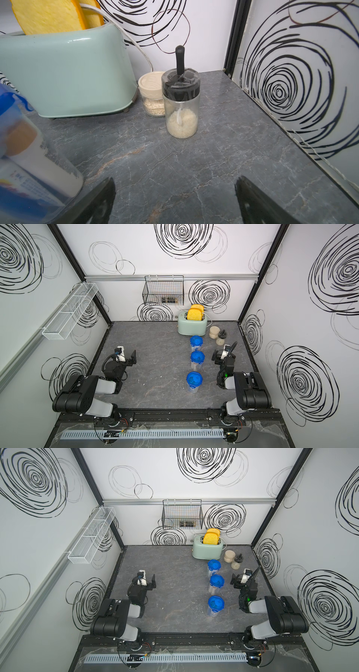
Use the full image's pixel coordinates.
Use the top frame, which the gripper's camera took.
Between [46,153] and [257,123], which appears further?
[257,123]

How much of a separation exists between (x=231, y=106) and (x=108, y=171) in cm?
28.9

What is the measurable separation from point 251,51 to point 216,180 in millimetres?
374

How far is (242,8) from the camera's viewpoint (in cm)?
37.0

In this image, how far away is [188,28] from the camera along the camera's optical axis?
15.80 inches

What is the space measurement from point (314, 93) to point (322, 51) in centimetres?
6.9

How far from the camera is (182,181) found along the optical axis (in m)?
0.19

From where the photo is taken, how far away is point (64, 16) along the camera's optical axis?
210 millimetres

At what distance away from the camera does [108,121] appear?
29.3 centimetres

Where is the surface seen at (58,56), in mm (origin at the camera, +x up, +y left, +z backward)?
(86, 196, -208)

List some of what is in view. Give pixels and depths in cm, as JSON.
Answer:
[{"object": "toiletry kits", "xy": [44, 160], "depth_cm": 13.1}]

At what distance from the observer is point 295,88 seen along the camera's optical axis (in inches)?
10.55

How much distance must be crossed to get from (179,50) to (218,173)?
181 millimetres

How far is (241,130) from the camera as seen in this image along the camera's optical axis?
254mm

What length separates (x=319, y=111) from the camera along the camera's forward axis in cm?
23.0

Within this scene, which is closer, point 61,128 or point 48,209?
point 48,209

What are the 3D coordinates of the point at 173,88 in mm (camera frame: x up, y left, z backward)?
(31, 3, -180)

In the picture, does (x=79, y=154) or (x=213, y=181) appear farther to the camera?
(x=79, y=154)
